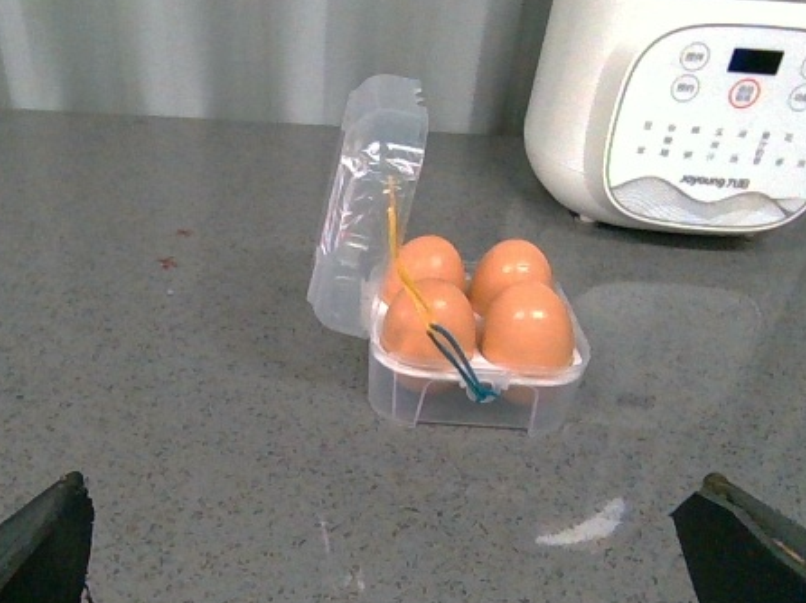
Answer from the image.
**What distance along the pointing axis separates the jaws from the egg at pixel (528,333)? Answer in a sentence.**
The axial distance from the jaws to the egg at pixel (528,333) is 0.20 meters.

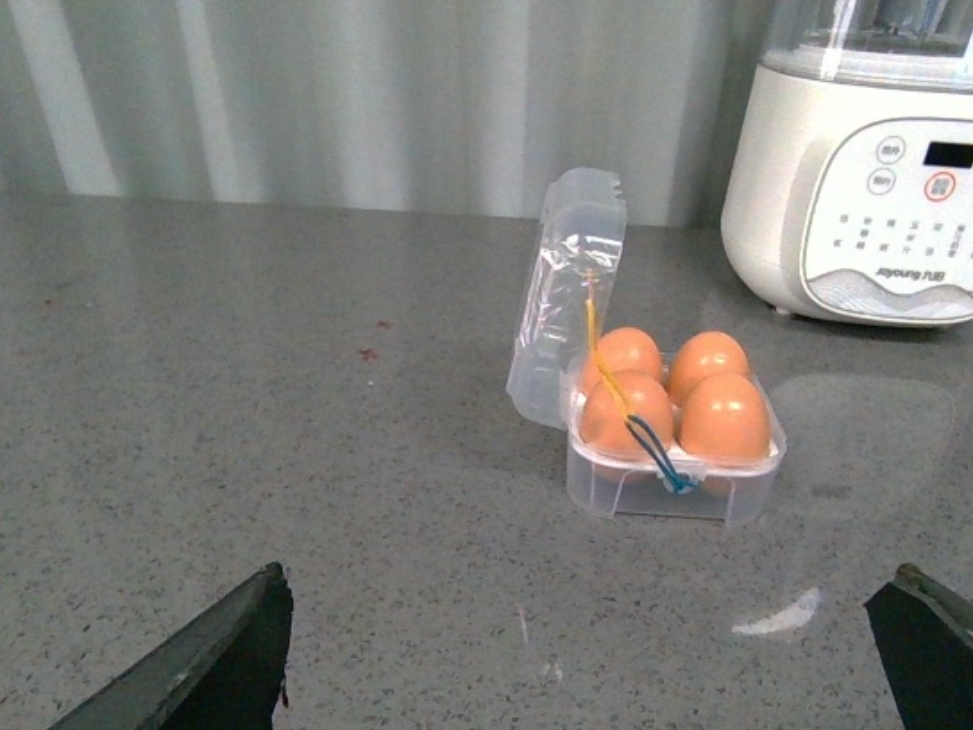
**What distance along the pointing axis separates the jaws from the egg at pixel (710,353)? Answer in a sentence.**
The axial distance from the jaws to the egg at pixel (710,353) is 0.25 meters.

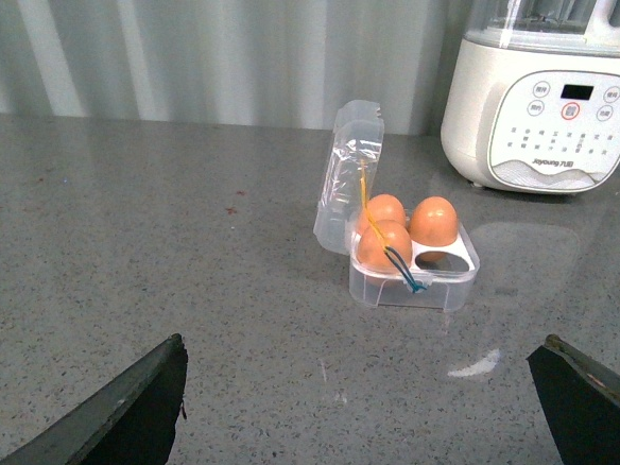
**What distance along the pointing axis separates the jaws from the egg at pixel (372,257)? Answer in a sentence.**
The axial distance from the jaws to the egg at pixel (372,257) is 0.20 meters.

